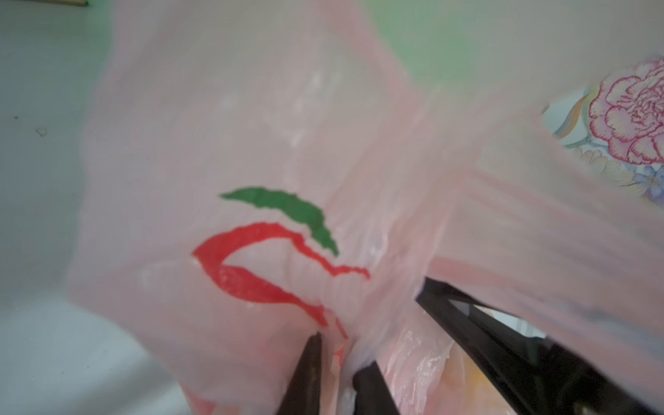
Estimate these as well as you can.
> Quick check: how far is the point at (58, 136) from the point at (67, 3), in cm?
7.3 centimetres.
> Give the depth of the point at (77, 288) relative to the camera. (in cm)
14.0 centimetres.
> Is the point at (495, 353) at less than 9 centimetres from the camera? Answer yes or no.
No.
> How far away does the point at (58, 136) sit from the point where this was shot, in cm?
14.3 centimetres.
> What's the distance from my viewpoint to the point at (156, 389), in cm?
15.4 centimetres.
